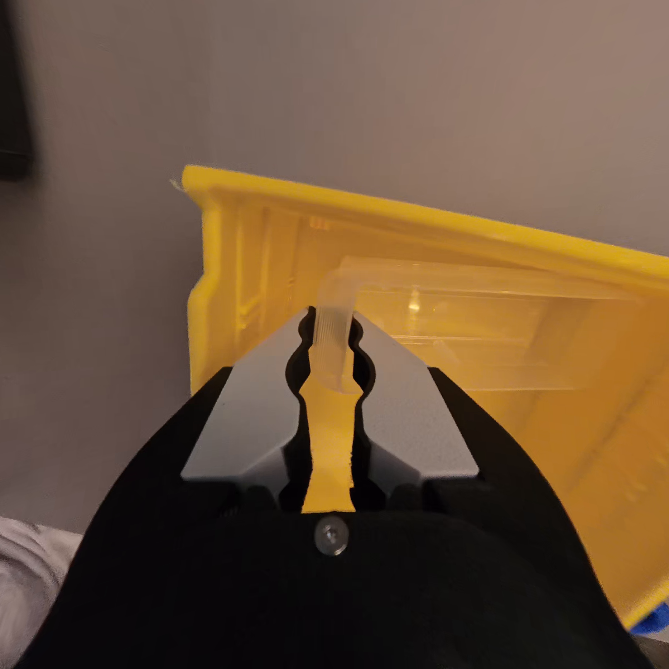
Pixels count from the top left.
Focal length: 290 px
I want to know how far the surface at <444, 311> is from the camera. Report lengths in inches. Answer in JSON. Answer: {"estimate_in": 6.8}
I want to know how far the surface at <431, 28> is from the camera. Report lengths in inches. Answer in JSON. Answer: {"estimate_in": 5.3}
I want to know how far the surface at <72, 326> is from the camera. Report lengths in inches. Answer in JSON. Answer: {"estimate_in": 8.4}
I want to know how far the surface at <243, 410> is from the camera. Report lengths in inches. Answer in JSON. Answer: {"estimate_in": 3.1}
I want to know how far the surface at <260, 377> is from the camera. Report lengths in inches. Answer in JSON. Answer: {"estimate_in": 3.6}
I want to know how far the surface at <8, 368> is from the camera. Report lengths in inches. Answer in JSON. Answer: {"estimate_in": 9.1}
